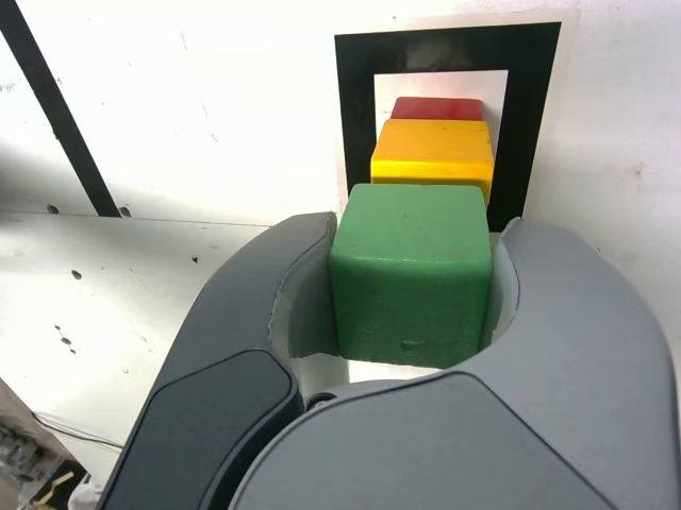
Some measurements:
What's the range from the camera to point 508,146? Answer in centimeters. A rough figure will do.
Answer:
21
Tell me how far into the scene point 47,434 sits, measured from the camera. Answer in centimeters. A rough figure will do.
Answer:
263
Which is nearer to us in this shot, point 358,182 or point 549,142?
Answer:
point 549,142
Is point 144,254 nearer than 15 cm to the camera or not?
Answer:
no
What's the distance from my viewpoint to point 254,413? Answer in centimeters. A rough figure will do.
Answer:
6
